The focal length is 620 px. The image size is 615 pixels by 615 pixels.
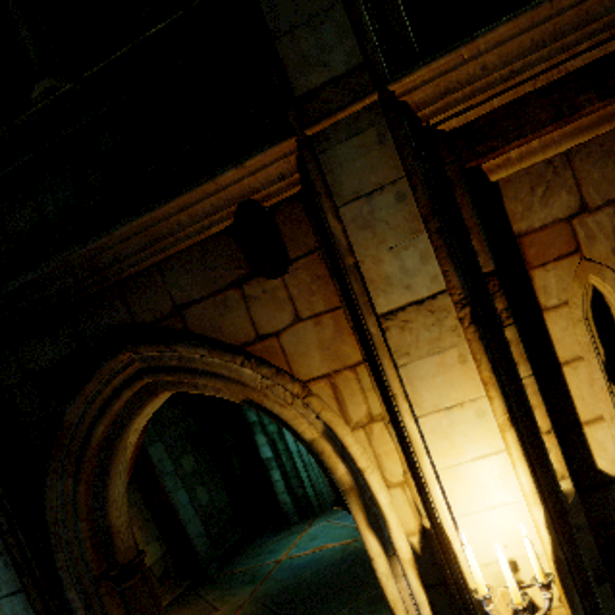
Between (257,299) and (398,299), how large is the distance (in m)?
0.96

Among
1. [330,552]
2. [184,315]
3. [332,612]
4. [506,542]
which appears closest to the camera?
[506,542]

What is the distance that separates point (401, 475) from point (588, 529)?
115cm

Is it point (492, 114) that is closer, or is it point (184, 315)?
point (492, 114)

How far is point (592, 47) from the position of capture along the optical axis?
3325 millimetres

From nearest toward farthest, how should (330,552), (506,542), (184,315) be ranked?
(506,542), (184,315), (330,552)

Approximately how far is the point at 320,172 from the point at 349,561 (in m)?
10.0

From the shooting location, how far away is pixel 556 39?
332 cm

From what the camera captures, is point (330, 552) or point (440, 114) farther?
point (330, 552)

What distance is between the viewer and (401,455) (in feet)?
12.3

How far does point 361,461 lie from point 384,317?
3.06 ft

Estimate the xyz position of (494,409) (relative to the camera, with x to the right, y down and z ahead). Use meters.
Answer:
(1.05, 0.58, 3.36)

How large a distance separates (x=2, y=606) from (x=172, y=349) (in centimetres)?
262

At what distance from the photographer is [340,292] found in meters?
3.83

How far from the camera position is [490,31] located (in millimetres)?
3297

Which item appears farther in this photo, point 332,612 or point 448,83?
point 332,612

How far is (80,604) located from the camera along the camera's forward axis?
4.61 m

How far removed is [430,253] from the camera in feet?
11.4

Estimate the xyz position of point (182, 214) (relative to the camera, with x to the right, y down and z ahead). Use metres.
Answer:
(-0.78, -0.54, 4.03)

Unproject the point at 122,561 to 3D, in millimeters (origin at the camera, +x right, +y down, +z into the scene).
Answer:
(-1477, 2048, 4734)

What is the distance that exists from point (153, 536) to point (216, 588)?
2038 millimetres

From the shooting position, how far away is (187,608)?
1266cm

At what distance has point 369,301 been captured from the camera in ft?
11.7
